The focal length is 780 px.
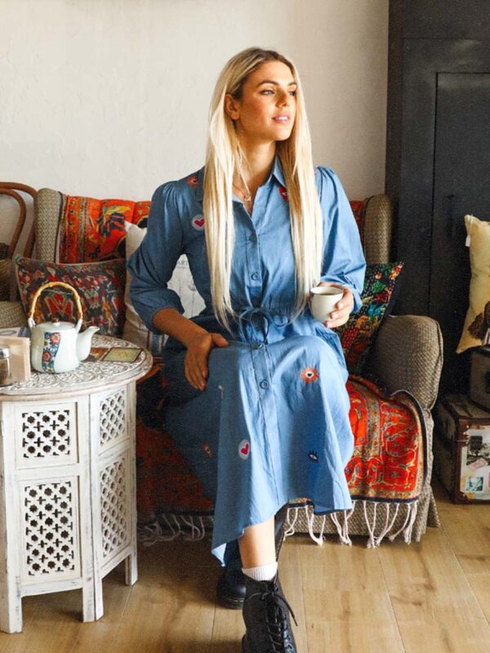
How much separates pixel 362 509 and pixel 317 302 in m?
0.71

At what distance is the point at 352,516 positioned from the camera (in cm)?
212

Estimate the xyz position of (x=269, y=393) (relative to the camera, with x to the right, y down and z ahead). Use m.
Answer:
(0.05, 0.14, 1.64)

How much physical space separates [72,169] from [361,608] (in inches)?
71.6

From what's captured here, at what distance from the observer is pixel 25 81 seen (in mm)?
2756

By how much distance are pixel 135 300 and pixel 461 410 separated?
110cm

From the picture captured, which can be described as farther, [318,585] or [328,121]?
[328,121]

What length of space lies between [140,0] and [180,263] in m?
0.97

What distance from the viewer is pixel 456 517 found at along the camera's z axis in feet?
7.46

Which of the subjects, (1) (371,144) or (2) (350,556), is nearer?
(2) (350,556)

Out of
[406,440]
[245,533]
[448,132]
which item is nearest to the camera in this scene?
[245,533]

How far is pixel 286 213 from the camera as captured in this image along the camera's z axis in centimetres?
188

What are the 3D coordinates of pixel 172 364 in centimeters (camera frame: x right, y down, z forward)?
(-18, 9, 194)

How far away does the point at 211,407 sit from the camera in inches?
69.9

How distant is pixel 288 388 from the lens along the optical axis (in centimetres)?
167

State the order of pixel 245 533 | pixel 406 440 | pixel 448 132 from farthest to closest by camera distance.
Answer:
1. pixel 448 132
2. pixel 406 440
3. pixel 245 533

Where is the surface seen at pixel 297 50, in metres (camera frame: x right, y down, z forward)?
(0.18, -0.97, 2.75)

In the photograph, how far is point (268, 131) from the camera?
1.82 metres

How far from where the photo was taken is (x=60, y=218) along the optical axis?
264 cm

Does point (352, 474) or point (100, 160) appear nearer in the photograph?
point (352, 474)

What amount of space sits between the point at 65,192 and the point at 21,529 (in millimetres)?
1501

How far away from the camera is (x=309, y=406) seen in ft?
5.49

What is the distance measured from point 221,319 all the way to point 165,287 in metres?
0.21
